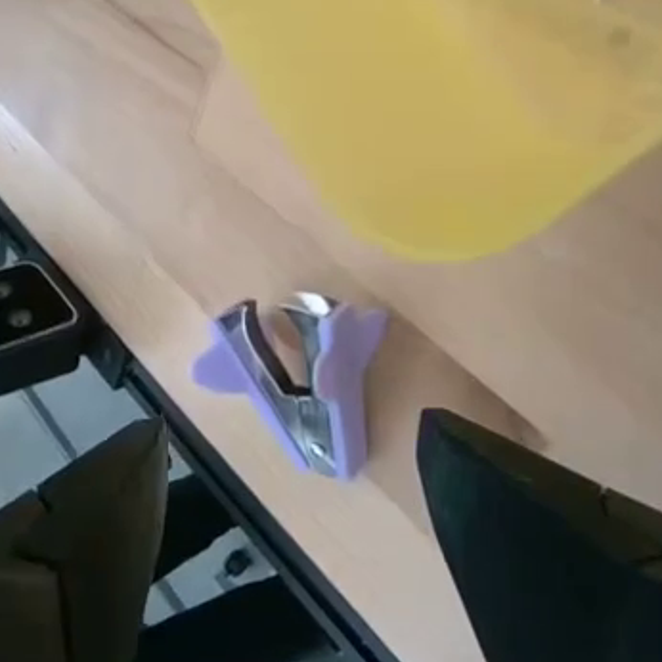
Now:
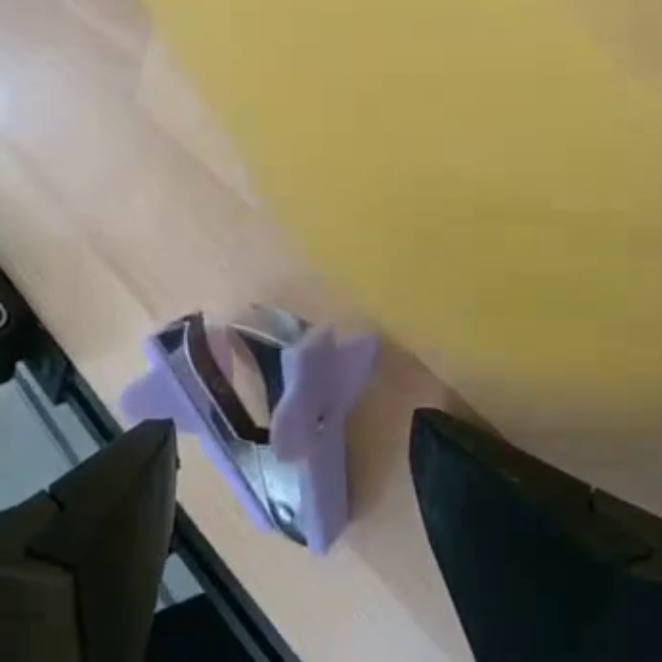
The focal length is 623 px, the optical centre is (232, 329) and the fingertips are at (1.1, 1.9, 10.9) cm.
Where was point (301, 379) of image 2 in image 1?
[332, 343]
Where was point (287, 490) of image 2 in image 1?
[321, 433]
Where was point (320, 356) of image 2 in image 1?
[345, 326]
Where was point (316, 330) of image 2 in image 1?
[342, 306]
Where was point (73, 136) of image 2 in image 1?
[137, 166]
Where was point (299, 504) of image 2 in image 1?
[330, 442]
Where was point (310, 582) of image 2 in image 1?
[339, 512]
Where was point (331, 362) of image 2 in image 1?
[353, 331]
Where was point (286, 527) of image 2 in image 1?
[319, 464]
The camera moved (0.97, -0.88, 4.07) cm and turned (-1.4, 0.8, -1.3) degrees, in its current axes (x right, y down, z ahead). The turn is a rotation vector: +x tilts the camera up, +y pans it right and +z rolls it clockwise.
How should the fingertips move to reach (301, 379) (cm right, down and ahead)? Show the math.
Match in image 1: (332, 343)
Lens distortion: small
With the camera's turn undone = (332, 343) rotated by (1.4, -0.8, 1.3) degrees = (323, 330)
Parallax in y = 330 - 379 = -49 px
Pixels from centre = 330 - 329 = 1 px
Depth = (focal length * move down - pixels from centre * move ahead) / parallax = (623 * (-0.88) - 1 * 4.07) / (-49) = (-548.24 - 4.07) / (-49) = -552.31 / (-49) = 11.3 cm
Right of the camera = (x - centre x) * depth / focal length = (301 - 232) * 11.3 / 623 = 1.3 cm
Down from the camera = (y - centre y) * depth / focal length = (379 - 329) * 11.3 / 623 = 0.9 cm
Offset = (right, down, depth) - fingertips = (1.3, 0.9, 11.3) - (1.1, 1.9, 10.9) = (0.2, -1.0, 0.4) cm
Between the fingers? maybe
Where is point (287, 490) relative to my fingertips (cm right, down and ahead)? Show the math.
Match in image 1: (321, 433)
Lens distortion: small
With the camera's turn undone = (321, 433) rotated by (1.4, -0.8, 1.3) degrees = (310, 419)
Parallax in y = 419 - 490 = -71 px
Pixels from centre = 419 - 329 = 90 px
Depth = (focal length * move down - pixels from centre * move ahead) / parallax = (623 * (-0.88) - 90 * 4.07) / (-71) = (-548.24 - 366.3) / (-71) = -914.54 / (-71) = 12.9 cm
Right of the camera = (x - centre x) * depth / focal length = (287 - 232) * 12.9 / 623 = 1.1 cm
Down from the camera = (y - centre y) * depth / focal length = (490 - 329) * 12.9 / 623 = 3.3 cm
Offset = (right, down, depth) - fingertips = (1.1, 3.3, 12.9) - (1.1, 1.9, 10.9) = (0.0, 1.4, 2.0) cm
Between the fingers? no
